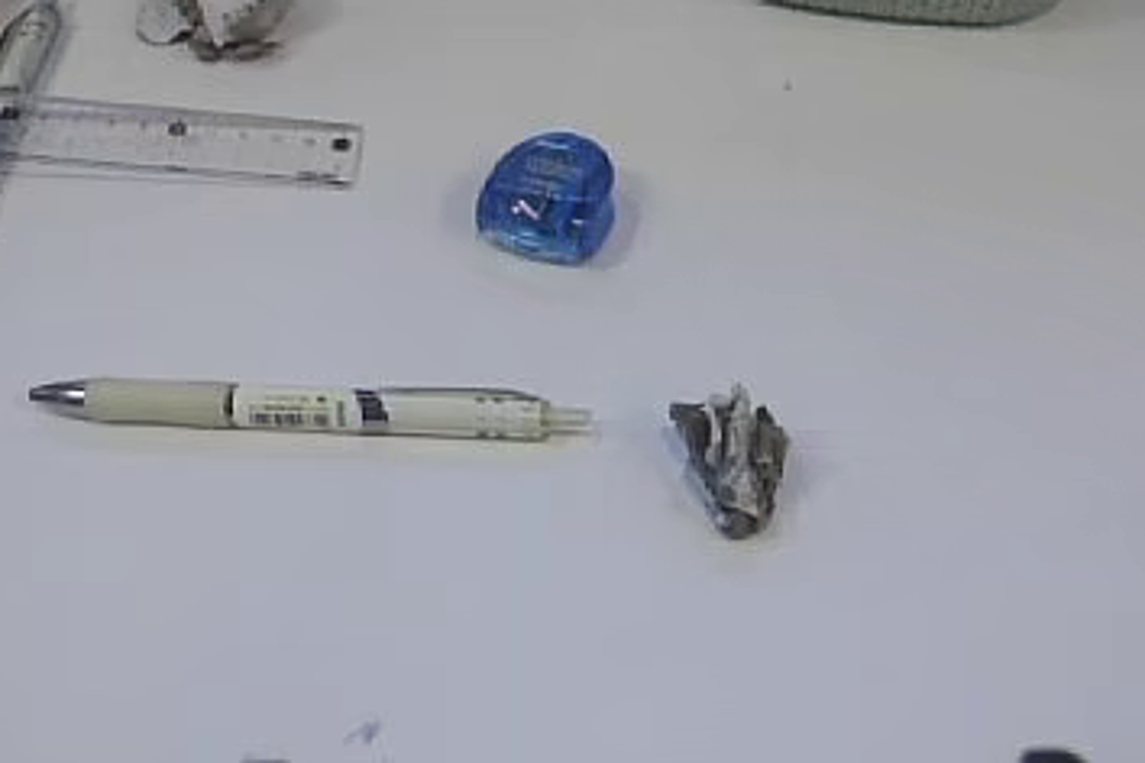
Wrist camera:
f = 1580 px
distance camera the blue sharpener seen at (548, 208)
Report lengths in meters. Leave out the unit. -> 0.456
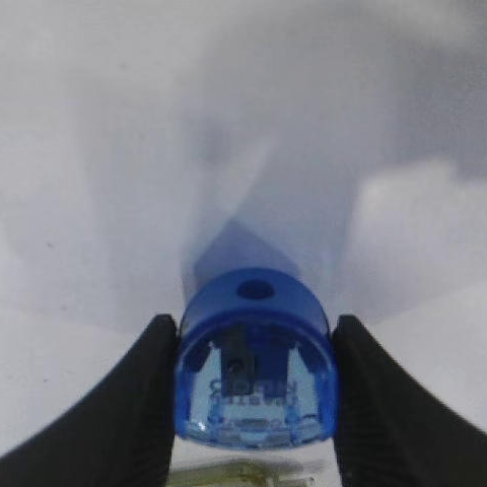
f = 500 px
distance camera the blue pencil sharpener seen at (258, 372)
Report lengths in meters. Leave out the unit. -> 0.097
